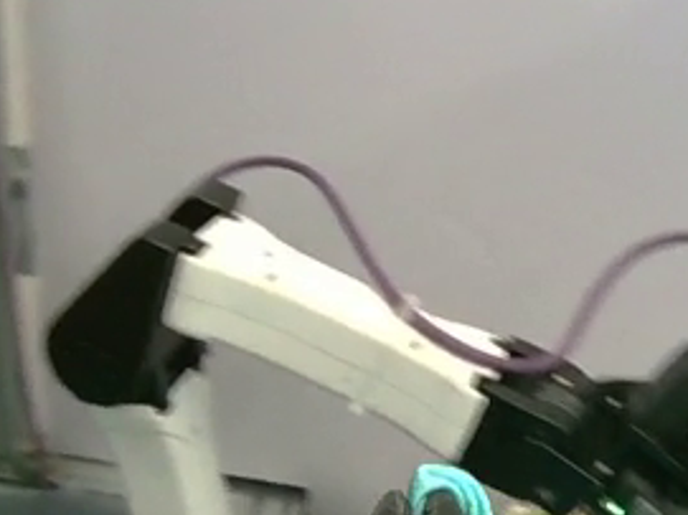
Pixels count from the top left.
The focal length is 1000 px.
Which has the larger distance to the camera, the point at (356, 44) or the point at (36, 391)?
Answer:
The point at (36, 391) is farther.
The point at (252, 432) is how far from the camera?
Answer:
Around 1.014 m.
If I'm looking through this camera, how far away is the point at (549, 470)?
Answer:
Estimated at 0.512 m.
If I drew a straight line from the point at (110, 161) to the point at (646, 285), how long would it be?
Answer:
About 0.481 m apart.
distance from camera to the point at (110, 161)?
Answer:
The depth is 0.897 m.
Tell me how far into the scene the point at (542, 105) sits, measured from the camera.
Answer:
It's 0.817 m away.
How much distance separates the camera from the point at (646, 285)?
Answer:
It's 0.875 m away.
